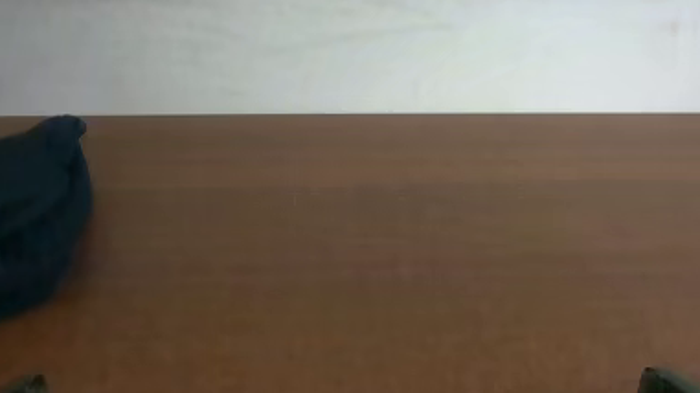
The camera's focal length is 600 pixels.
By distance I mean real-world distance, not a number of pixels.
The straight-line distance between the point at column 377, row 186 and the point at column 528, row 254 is 13.8 centimeters.
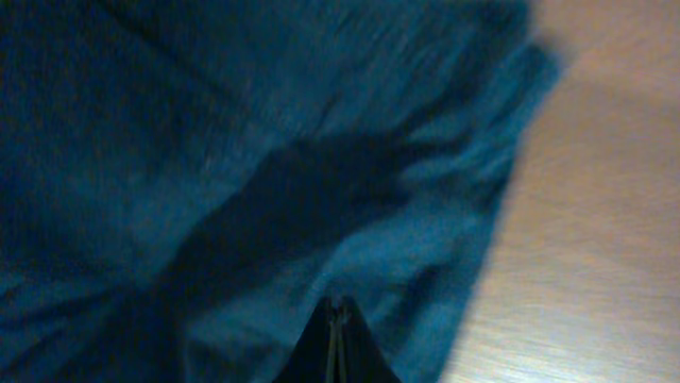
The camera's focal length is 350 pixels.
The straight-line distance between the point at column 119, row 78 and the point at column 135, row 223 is 8.7 centimeters.
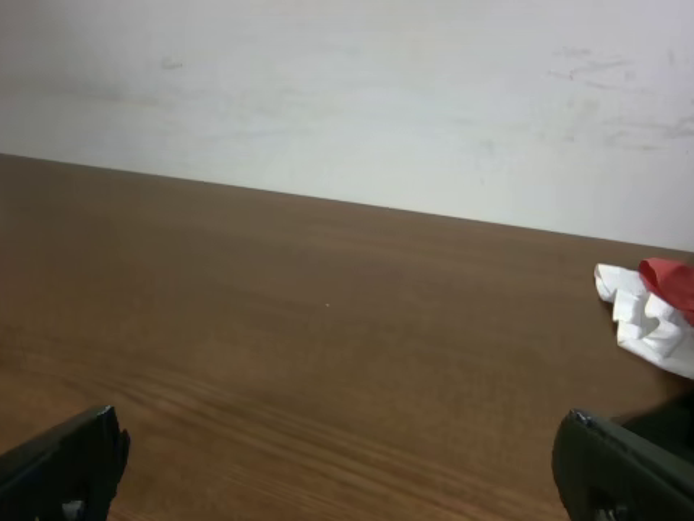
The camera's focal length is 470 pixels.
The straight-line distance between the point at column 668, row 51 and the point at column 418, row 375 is 41.5 centimeters.
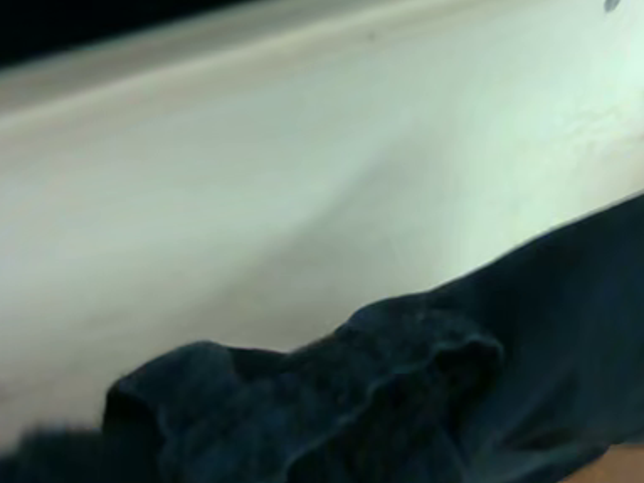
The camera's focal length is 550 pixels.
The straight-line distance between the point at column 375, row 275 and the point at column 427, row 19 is 29.5 centimeters.
